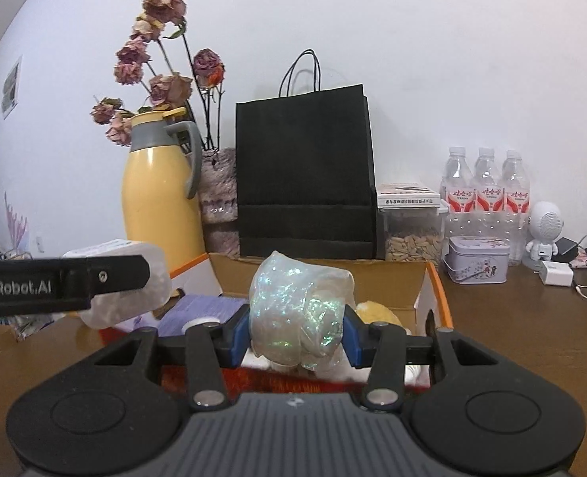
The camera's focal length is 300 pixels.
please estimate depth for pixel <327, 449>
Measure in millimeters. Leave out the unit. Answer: 41
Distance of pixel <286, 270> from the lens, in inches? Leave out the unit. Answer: 5
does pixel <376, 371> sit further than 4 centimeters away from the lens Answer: Yep
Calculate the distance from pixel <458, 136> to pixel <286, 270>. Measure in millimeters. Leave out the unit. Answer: 530
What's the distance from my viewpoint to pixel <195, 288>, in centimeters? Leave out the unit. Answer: 41
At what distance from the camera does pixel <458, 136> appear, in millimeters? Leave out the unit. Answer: 494
